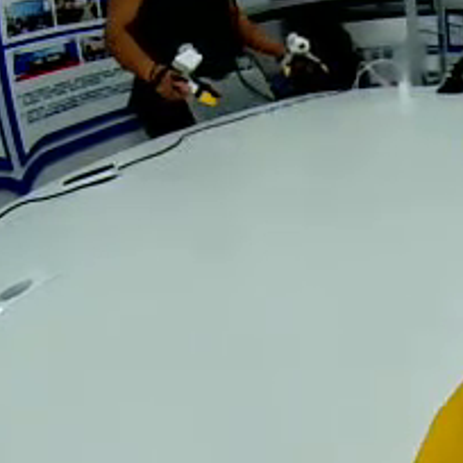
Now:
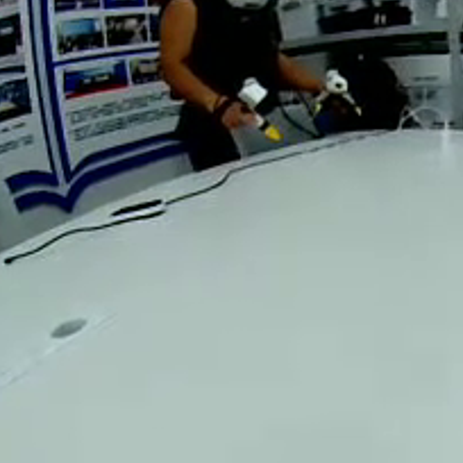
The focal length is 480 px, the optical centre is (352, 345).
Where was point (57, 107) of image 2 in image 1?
[9, 90]
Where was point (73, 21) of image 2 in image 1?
[22, 2]
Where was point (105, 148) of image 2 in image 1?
[59, 128]
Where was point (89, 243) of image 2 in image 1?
[39, 214]
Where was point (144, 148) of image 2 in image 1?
[98, 126]
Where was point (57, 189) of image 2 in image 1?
[12, 173]
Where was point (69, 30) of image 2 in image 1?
[18, 12]
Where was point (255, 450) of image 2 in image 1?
[206, 393]
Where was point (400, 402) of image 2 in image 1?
[370, 330]
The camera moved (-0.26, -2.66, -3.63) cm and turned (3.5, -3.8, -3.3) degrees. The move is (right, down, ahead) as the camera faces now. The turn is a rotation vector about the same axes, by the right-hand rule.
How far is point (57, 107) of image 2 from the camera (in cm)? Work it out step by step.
Same point in image 1: (9, 90)
Lens distortion: too large to triangulate
Depth by eye ≈ 174.2 cm
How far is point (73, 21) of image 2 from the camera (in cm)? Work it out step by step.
Same point in image 1: (22, 2)
Lens distortion: too large to triangulate
Depth by eye ≈ 161.9 cm
